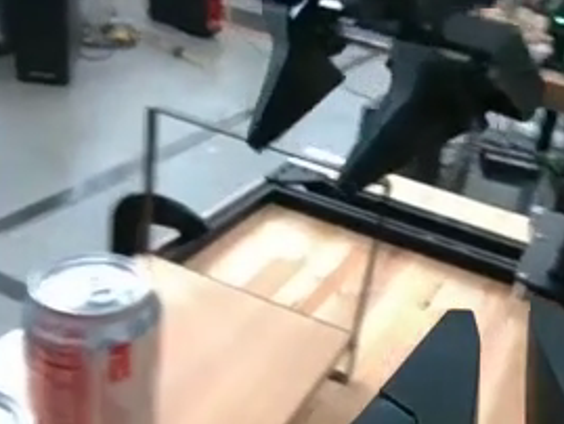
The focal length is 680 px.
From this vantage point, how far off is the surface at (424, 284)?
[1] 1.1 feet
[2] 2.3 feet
[2]

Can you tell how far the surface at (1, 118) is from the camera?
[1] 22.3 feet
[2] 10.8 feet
[2]

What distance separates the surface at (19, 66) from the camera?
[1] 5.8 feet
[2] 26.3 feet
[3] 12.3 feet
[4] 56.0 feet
[3]

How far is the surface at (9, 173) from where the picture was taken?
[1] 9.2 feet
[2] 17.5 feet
[1]

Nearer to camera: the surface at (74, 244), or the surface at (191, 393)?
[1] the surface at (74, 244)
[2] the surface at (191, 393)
[2]

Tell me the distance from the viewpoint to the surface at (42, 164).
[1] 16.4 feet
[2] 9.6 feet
[2]

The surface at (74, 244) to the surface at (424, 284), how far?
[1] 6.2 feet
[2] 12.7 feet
[1]

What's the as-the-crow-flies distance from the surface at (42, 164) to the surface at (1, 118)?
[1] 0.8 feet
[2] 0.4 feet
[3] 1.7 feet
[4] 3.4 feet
[3]

